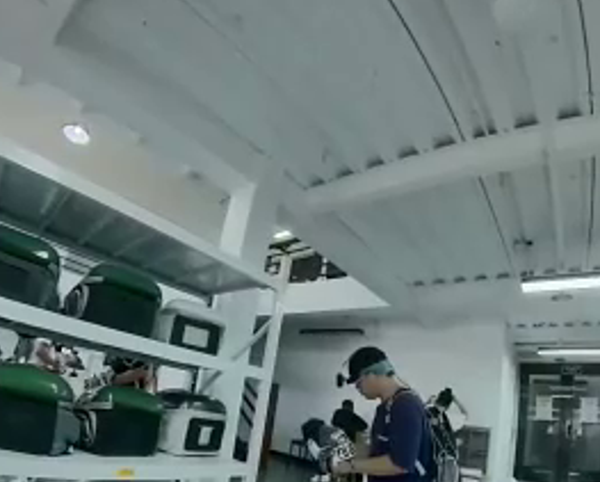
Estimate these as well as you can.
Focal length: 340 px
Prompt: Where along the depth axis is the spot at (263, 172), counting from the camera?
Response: about 2.35 m

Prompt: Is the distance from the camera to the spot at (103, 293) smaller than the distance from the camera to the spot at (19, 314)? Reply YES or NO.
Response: NO

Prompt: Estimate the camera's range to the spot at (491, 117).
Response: about 1.78 m

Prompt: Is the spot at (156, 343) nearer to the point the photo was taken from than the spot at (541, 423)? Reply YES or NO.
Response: YES

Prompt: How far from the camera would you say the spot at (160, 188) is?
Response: about 4.18 m

